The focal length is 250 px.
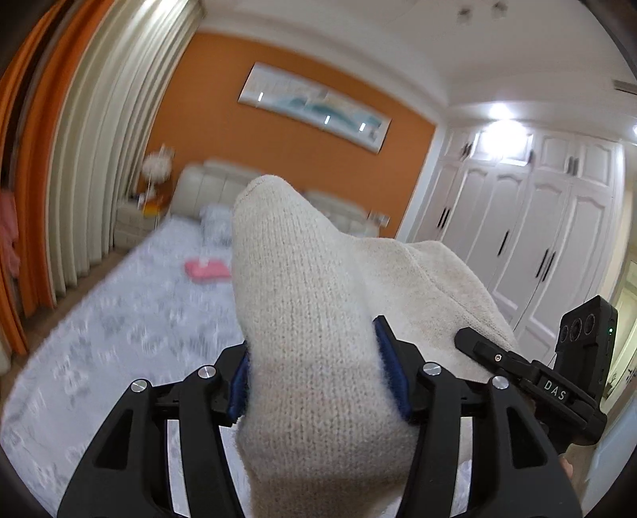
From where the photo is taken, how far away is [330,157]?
7.226 feet

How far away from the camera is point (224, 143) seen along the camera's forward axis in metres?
1.900

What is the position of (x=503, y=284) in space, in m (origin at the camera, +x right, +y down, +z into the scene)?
(1.470, 0.201, 1.525)

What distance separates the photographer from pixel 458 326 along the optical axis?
0.173 metres

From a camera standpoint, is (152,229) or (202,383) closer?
(202,383)

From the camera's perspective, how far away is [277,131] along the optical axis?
78.18 inches

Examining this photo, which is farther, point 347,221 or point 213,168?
point 347,221

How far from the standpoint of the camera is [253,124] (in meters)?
1.909

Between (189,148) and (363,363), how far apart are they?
7.698ft

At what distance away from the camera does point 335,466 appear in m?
0.064

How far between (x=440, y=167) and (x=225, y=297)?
2.609 meters

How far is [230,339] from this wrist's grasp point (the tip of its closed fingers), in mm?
764

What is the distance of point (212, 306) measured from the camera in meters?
0.921

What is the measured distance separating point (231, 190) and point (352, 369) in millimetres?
1944

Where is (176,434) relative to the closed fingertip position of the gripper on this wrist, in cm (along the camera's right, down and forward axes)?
(-32.3, 36.3, 25.0)

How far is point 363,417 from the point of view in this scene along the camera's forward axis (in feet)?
0.246

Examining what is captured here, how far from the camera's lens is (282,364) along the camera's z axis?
89mm

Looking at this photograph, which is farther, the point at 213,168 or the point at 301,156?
the point at 301,156

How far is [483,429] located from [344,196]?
2.437m

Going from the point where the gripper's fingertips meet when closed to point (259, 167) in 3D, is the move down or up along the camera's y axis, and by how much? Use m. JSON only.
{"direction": "up", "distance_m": 0.868}

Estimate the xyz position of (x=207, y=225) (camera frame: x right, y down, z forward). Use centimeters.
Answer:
(-78.2, -24.1, 160.5)

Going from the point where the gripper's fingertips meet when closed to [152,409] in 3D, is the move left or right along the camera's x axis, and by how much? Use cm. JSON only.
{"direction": "left", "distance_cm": 5.8}

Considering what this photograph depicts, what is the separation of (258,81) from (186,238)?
1555 millimetres

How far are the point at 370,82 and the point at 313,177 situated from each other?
119.5cm

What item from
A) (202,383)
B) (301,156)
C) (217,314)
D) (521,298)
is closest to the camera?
(202,383)

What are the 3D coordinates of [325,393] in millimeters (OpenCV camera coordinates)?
(3, 50, 81)

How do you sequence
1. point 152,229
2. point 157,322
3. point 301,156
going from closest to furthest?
point 157,322
point 152,229
point 301,156
